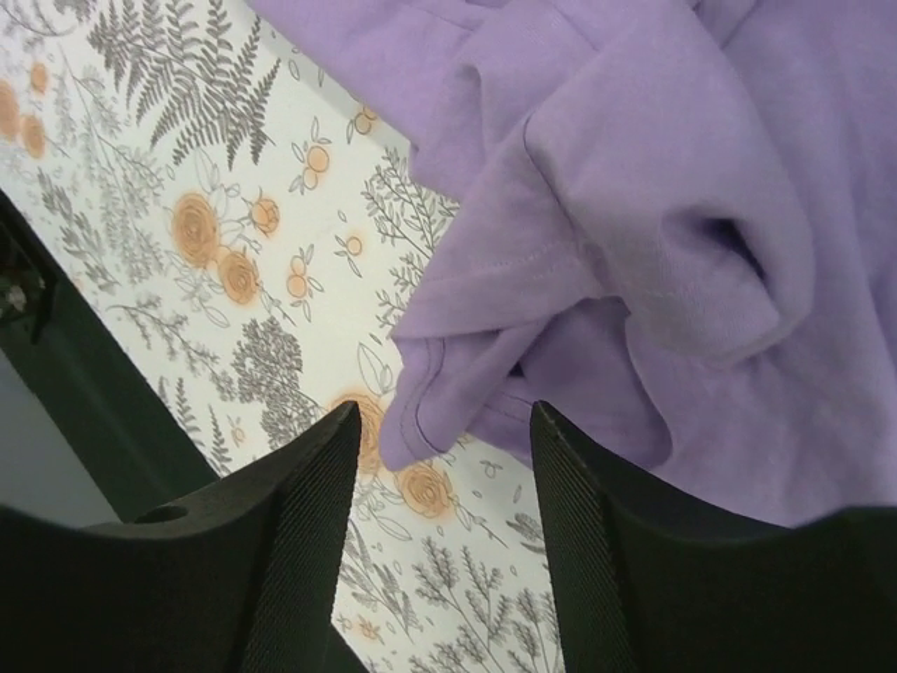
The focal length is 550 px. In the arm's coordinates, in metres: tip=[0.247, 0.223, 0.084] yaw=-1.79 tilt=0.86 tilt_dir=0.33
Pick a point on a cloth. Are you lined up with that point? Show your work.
Cloth: pixel (662, 262)
Going straight down, the gripper lands at: (498, 387)
Gap right in the picture ≈ 0.054 m
Gap up in the picture ≈ 0.042 m
Picture right, in the arm's axes = (cos(yaw), sin(yaw)) = (cos(-1.79), sin(-1.79)) = (-0.217, -0.976)
Picture up, in the arm's axes = (-sin(yaw), cos(yaw)) = (0.976, -0.217)
Move = gap right × picture right + gap up × picture up = 0.054 × (-0.217, -0.976) + 0.042 × (0.976, -0.217) = (0.029, -0.062) m
Goal = tip + move = (0.247, 0.223) + (0.029, -0.062) = (0.276, 0.161) m
Length of the move = √(0.029² + (-0.062)²) = 0.068 m
Lined up (within 0.02 m)? 0.068 ≥ 0.02, so no
